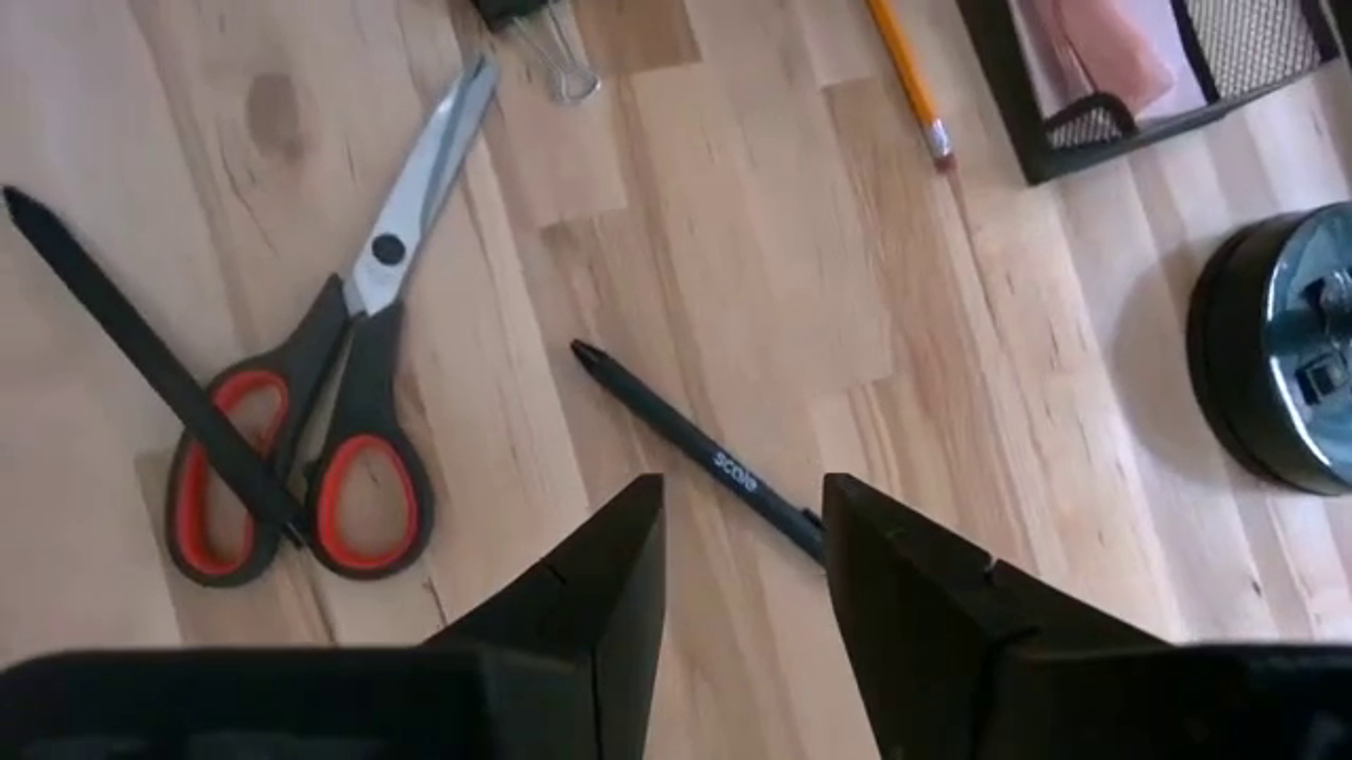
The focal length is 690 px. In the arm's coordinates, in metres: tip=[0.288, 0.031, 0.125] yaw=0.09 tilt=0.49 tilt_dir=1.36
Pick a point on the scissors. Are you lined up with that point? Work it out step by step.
Scissors: pixel (353, 315)
Going straight down, the gripper lands at: (658, 473)
Offset right in the image ~ -0.103 m
Offset up in the image ~ 0.052 m
Image right, in the arm's axes = (cos(yaw), sin(yaw)) = (cos(0.09), sin(0.09)) = (0.996, 0.090)
Image up, in the arm's axes = (-sin(yaw), cos(yaw)) = (-0.090, 0.996)
Move = offset right * image right + offset up * image up = -0.103 * (0.996, 0.090) + 0.052 * (-0.090, 0.996) = (-0.107, 0.043) m
New position = tip + move = (0.288, 0.031) + (-0.107, 0.043) = (0.181, 0.074) m
Length of the move = sqrt((-0.107)**2 + 0.043**2) = 0.115 m
Lined up (within 0.02 m)? 0.115 >= 0.02, so no
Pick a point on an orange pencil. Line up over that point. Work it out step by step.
Orange pencil: pixel (898, 49)
Going straight down, the gripper lands at: (658, 473)
Offset right in the image ~ 0.097 m
Offset up in the image ~ 0.171 m
Image right, in the arm's axes = (cos(yaw), sin(yaw)) = (cos(0.09), sin(0.09)) = (0.996, 0.090)
Image up, in the arm's axes = (-sin(yaw), cos(yaw)) = (-0.090, 0.996)
Move = offset right * image right + offset up * image up = 0.097 * (0.996, 0.090) + 0.171 * (-0.090, 0.996) = (0.081, 0.179) m
New position = tip + move = (0.288, 0.031) + (0.081, 0.179) = (0.369, 0.210) m
Length of the move = sqrt(0.081**2 + 0.179**2) = 0.196 m
Lined up to begin with (within 0.02 m)? 0.196 >= 0.02, so no
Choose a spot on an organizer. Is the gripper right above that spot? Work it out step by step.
Organizer: pixel (1255, 41)
Going straight down, the gripper lands at: (658, 473)
Offset right in the image ~ 0.244 m
Offset up in the image ~ 0.177 m
Image right, in the arm's axes = (cos(yaw), sin(yaw)) = (cos(0.09), sin(0.09)) = (0.996, 0.090)
Image up, in the arm's axes = (-sin(yaw), cos(yaw)) = (-0.090, 0.996)
Move = offset right * image right + offset up * image up = 0.244 * (0.996, 0.090) + 0.177 * (-0.090, 0.996) = (0.227, 0.198) m
New position = tip + move = (0.288, 0.031) + (0.227, 0.198) = (0.515, 0.229) m
Length of the move = sqrt(0.227**2 + 0.198**2) = 0.301 m
Lined up (within 0.02 m)? 0.301 >= 0.02, so no
